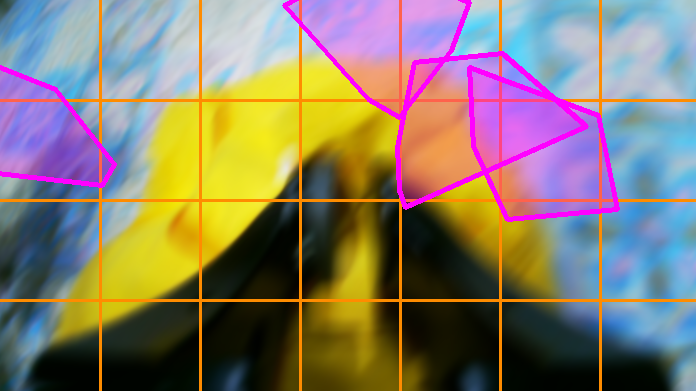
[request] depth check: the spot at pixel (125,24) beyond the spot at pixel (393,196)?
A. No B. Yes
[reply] B. Yes
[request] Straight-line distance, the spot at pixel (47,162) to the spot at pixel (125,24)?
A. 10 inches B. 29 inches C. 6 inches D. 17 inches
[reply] C. 6 inches
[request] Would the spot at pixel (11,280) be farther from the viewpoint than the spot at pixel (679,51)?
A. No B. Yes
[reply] B. Yes
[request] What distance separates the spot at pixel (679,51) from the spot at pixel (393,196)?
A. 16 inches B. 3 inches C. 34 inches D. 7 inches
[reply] D. 7 inches
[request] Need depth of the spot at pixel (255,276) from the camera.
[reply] 3 inches
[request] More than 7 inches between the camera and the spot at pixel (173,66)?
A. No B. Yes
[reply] B. Yes
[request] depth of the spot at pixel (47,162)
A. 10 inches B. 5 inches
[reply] A. 10 inches
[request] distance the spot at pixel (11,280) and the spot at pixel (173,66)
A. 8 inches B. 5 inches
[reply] A. 8 inches
